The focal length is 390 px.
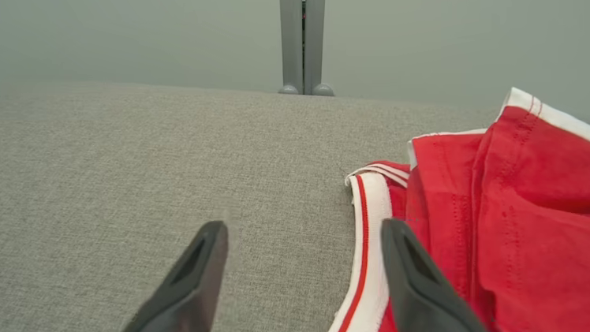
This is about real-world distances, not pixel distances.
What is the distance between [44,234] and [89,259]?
42mm

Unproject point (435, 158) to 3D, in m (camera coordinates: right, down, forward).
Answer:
(0.075, -0.004, 0.209)

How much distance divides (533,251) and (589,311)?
3.0cm

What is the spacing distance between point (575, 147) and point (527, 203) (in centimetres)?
4.3

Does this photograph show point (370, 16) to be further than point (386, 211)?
Yes

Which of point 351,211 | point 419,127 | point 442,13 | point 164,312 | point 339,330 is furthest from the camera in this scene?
point 442,13

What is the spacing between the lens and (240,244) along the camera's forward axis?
0.765ft

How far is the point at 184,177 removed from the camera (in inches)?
11.25

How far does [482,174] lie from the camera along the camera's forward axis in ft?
0.625

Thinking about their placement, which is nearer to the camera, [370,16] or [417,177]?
[417,177]

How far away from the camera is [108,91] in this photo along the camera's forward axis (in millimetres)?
407

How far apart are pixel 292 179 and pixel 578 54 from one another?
1.780 feet

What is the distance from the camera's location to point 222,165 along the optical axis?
29.9 cm

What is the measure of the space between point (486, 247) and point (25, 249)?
256 mm

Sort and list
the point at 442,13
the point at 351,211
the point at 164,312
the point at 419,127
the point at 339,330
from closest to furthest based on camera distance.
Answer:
the point at 164,312 < the point at 339,330 < the point at 351,211 < the point at 419,127 < the point at 442,13

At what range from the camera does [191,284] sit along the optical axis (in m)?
0.082

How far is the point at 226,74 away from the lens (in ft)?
2.340

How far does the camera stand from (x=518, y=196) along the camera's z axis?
0.187 meters

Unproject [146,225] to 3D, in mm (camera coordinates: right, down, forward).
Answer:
(-94, 38, 246)

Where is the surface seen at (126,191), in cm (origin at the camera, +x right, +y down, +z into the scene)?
(-11.8, 1.8, 27.4)

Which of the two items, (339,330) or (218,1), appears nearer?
(339,330)

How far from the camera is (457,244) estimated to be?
6.69 inches

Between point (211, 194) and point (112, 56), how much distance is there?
22.42 inches
